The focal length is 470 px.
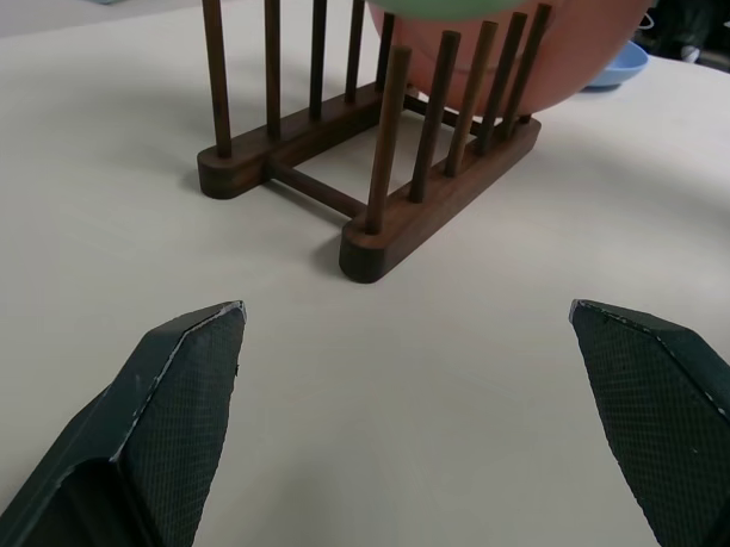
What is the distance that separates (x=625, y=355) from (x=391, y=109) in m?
0.119

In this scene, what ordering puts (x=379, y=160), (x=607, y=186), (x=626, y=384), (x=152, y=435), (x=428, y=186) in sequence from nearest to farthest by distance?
(x=152, y=435) < (x=626, y=384) < (x=379, y=160) < (x=428, y=186) < (x=607, y=186)

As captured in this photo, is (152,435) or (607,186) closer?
(152,435)

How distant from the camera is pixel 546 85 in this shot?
0.282m

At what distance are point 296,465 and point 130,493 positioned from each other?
0.083 m

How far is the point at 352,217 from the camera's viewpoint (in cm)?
22.9

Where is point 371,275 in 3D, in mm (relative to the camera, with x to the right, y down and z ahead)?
(3, 1, 203)

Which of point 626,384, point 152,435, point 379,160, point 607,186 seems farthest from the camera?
point 607,186

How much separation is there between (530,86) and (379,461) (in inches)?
9.56

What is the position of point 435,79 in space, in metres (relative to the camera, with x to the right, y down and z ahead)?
(0.029, -0.080, 0.193)

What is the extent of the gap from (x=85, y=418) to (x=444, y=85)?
0.583ft

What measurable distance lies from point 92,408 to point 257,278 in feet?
0.451

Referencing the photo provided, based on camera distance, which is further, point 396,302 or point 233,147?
point 233,147

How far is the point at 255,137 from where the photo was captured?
260 mm

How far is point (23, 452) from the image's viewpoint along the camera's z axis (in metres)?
0.129

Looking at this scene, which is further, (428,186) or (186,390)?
(428,186)

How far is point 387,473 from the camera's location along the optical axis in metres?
0.140

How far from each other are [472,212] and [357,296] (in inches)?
3.80

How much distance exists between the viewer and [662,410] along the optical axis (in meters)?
0.072

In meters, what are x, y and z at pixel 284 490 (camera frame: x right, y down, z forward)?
(-0.022, 0.059, 0.127)

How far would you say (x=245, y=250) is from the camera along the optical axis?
211 millimetres

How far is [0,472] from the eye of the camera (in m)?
0.125

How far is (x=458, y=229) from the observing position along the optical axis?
0.802 ft
